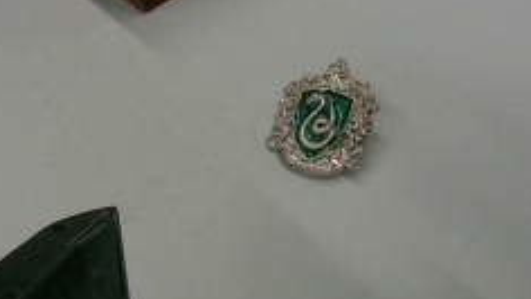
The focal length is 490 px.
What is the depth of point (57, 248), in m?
0.074
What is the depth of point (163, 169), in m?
0.162
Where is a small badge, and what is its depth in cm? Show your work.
Position in the image: (329, 104)
Endpoints: (304, 175), (344, 62)
Apparent size = √((344 - 304)² + (175 - 62)²) = 120 px
Physical size ≈ 3.9 cm
Depth = focal length × physical size / apparent size = 490 × 3.9 / 120 = 15.9 cm
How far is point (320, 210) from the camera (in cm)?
15.0
